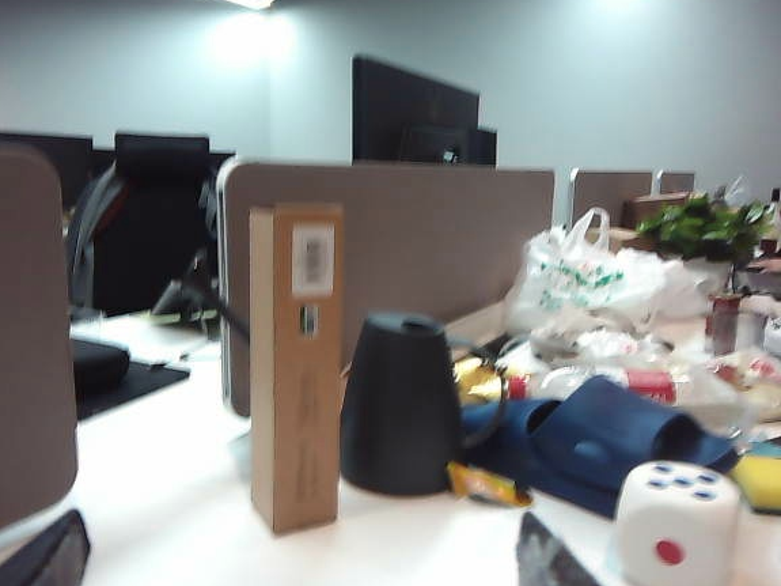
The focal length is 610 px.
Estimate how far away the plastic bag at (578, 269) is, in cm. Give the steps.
Physical size ≈ 27.6 cm
Endpoints: (520, 273), (662, 264)
Size in the image = √((662 - 520)² + (273 - 264)²) = 142 px
Depth = focal length × physical size / size in the image = 610 × 27.6 / 142 = 118.6 cm
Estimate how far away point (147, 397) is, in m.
0.937
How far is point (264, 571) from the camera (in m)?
0.523
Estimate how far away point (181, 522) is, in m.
0.598
